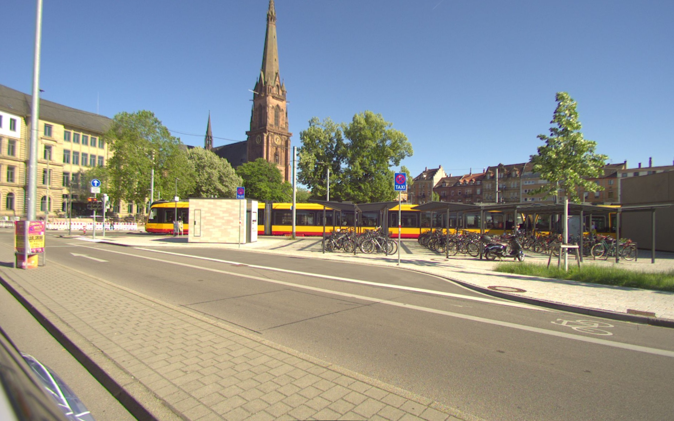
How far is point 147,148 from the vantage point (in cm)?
6177

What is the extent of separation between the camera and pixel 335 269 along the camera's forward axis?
1136 centimetres

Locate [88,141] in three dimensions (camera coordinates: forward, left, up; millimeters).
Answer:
(73239, 50827, 13864)

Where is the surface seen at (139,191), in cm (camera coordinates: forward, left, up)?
(6247, 3421, 318)

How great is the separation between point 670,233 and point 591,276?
51.5 ft

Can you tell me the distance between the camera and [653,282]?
8998 millimetres

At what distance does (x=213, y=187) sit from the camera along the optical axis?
2806 inches

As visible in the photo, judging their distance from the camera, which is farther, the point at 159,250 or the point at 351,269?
the point at 159,250

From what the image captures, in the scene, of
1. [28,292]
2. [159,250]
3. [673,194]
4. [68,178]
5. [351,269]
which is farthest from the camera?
[68,178]

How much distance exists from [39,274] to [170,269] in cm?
321

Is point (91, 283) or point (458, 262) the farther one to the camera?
point (458, 262)

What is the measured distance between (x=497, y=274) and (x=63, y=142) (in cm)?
8228

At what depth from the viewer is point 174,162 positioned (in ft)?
209

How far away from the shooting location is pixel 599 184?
10.7 metres

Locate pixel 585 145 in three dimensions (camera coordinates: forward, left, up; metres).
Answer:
(10.67, -7.74, 1.90)

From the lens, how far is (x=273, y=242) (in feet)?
82.8

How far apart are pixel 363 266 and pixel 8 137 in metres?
76.1

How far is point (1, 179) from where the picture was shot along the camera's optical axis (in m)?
59.4

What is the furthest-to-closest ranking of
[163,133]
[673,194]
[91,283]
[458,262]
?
[163,133] > [673,194] > [458,262] > [91,283]

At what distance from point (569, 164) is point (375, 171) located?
49.0 m

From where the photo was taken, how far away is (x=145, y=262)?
12.5 meters

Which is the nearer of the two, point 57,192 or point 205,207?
point 205,207

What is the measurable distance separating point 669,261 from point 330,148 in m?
57.7
